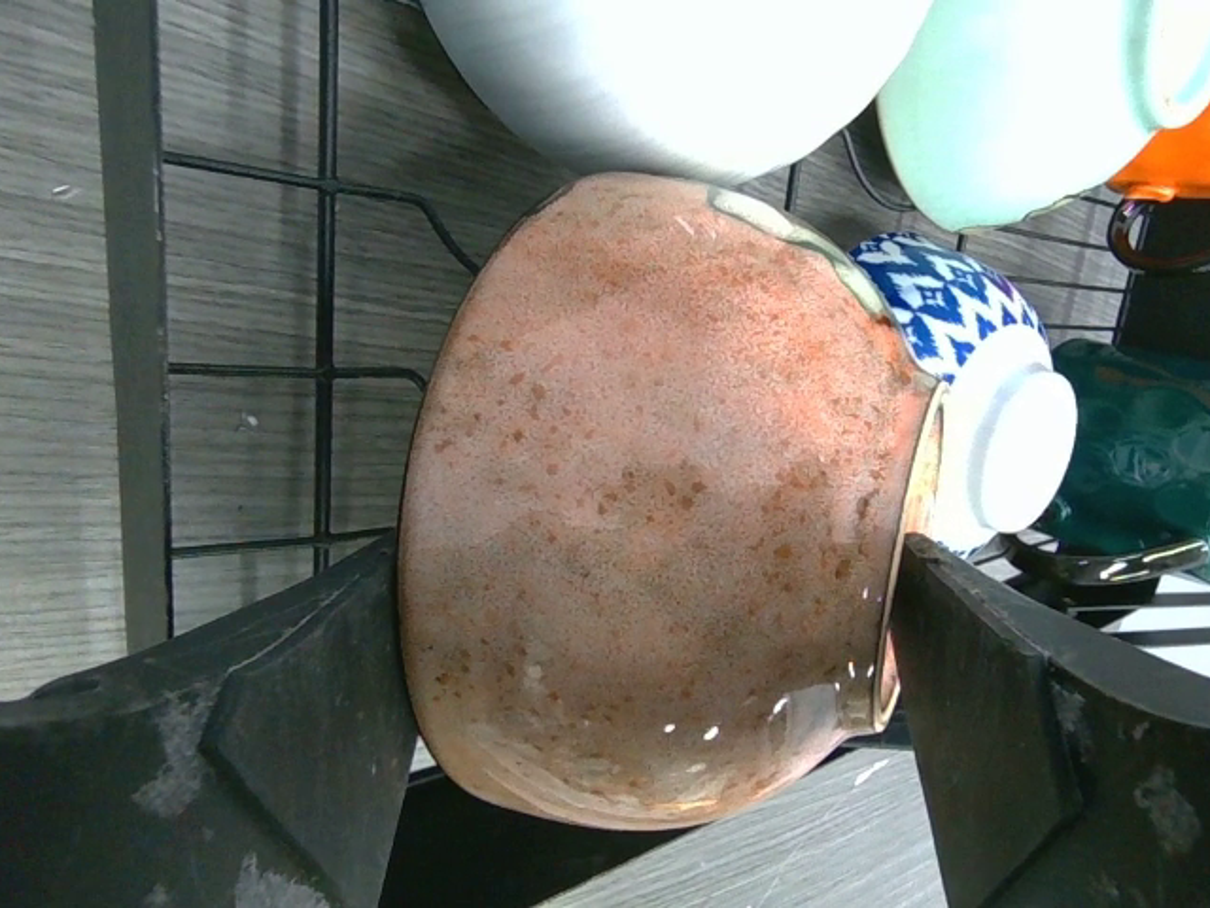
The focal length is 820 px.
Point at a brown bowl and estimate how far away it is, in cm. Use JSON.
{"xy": [677, 436], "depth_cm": 11.7}
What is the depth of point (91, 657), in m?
0.169
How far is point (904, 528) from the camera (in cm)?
12.6
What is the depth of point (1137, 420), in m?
0.309
